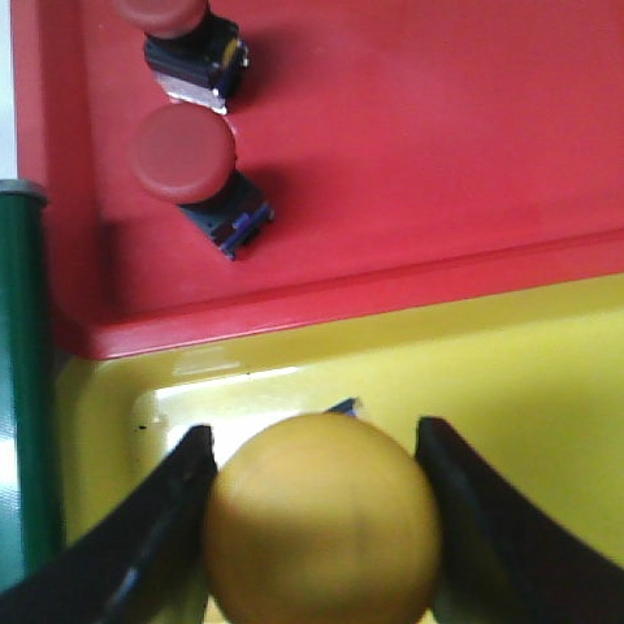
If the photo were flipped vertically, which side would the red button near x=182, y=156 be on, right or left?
Left.

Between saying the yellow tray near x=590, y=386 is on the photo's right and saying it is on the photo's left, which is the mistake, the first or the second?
The second.

